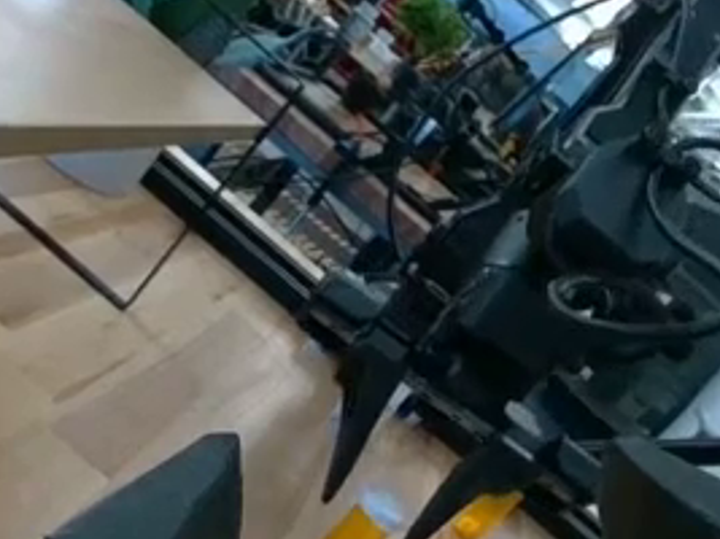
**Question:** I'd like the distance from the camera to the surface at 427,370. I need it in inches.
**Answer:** 18.0 inches.

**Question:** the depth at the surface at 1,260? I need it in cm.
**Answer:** 49.5 centimeters.

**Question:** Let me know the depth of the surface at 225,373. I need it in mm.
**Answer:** 576 millimeters.

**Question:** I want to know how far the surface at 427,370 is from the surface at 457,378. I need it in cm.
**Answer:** 1.6 centimeters.

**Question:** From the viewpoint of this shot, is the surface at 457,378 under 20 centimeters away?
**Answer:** No.

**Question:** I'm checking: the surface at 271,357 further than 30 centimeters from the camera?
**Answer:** Yes.

